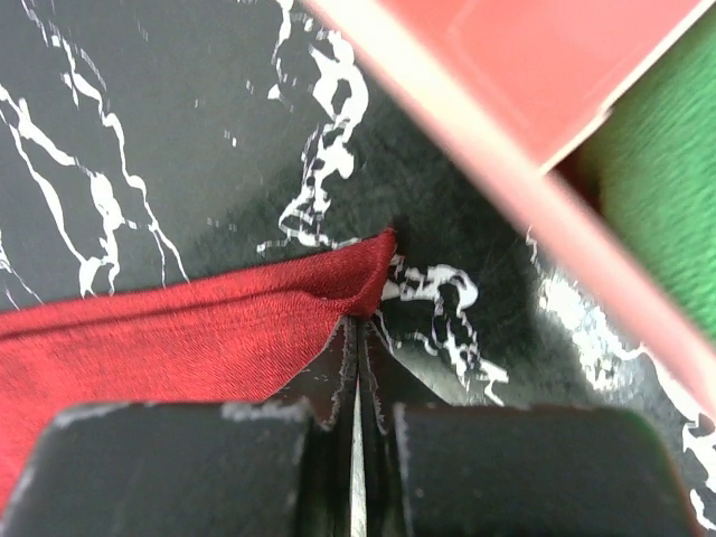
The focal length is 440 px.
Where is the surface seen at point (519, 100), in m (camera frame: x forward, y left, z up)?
(0.121, -0.044, 0.048)

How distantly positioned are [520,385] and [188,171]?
13.7cm

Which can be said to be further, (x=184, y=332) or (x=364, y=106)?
(x=184, y=332)

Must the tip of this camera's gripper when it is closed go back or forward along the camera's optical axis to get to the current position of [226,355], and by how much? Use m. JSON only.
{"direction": "forward", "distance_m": 0.022}

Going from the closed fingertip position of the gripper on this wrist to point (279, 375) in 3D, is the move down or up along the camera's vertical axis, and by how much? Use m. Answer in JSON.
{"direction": "down", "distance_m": 0.019}

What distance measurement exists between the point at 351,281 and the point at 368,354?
0.043 m

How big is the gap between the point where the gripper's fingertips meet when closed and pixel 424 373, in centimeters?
2.7

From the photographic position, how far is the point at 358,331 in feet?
0.430

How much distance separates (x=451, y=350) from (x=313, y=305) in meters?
0.049

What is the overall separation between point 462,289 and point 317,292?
50mm

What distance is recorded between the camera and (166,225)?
167 mm

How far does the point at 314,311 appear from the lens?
0.154 metres

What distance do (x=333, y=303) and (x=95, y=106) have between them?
4.61 inches

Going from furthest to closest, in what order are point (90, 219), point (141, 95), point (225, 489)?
1. point (90, 219)
2. point (141, 95)
3. point (225, 489)

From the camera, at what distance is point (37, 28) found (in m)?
0.162

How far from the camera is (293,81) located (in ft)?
0.455

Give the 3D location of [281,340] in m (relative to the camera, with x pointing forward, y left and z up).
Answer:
(0.162, 0.030, -0.025)

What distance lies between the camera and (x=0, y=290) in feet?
0.667

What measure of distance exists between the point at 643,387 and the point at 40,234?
0.775ft

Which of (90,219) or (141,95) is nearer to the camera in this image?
(141,95)

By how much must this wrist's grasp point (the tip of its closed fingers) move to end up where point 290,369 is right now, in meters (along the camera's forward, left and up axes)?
(0.015, 0.025, -0.017)

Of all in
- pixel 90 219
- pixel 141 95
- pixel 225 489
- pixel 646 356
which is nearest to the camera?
pixel 225 489

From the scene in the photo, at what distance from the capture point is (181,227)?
0.165 m

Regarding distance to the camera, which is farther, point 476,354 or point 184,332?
point 184,332

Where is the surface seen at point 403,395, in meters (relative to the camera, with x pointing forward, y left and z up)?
(0.084, -0.008, -0.023)

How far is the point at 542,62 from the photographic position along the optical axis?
11.7 centimetres

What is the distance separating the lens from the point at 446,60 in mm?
124
